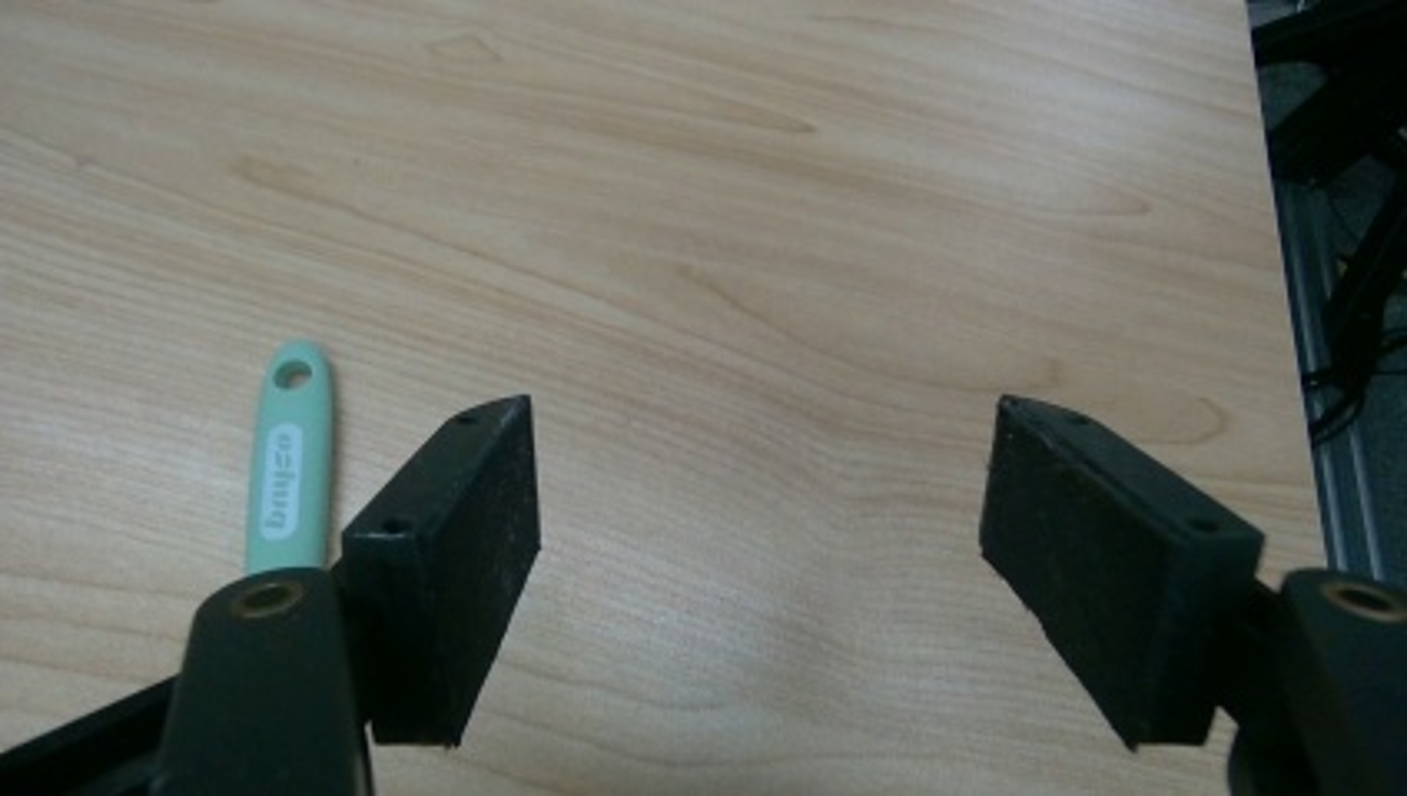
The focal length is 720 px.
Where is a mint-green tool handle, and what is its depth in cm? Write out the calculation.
Pixel: (290, 469)
Edges: (254, 456), (330, 460)
Span in the image = √((330 - 254)² + (460 - 456)²) = 76 px
True span ≈ 1.5 cm
Distance from the camera = focal length × true span / span in the image = 720 × 1.5 / 76 = 14.2 cm
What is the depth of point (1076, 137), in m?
0.214
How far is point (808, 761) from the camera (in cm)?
13.9
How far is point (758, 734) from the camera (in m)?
0.140
